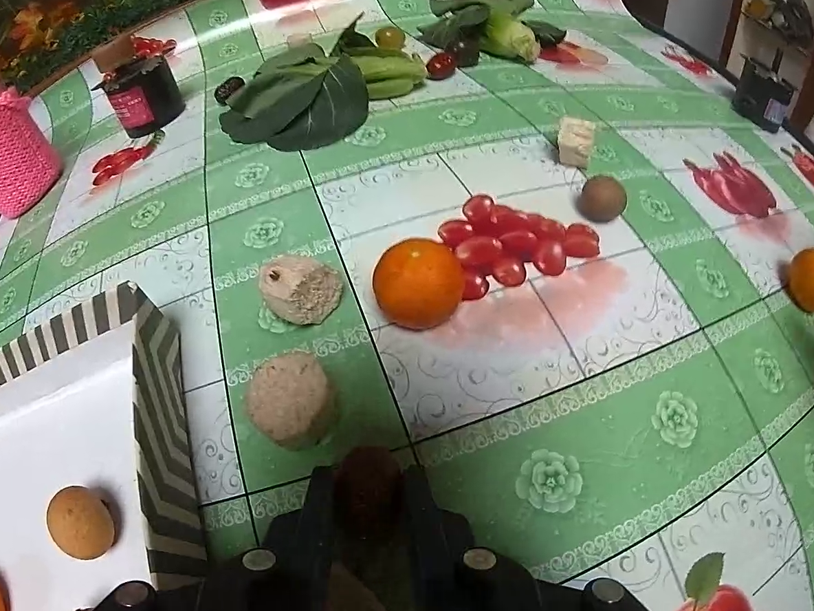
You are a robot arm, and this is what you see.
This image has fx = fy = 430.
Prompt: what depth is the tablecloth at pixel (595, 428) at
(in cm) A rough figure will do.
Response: 13

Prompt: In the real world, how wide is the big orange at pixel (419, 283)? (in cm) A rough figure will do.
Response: 3

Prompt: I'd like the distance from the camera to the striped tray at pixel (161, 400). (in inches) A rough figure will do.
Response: 5

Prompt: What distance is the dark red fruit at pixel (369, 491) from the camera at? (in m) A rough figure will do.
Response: 0.12

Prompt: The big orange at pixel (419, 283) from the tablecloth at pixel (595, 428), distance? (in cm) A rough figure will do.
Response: 8

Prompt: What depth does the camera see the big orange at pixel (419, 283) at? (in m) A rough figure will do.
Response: 0.14

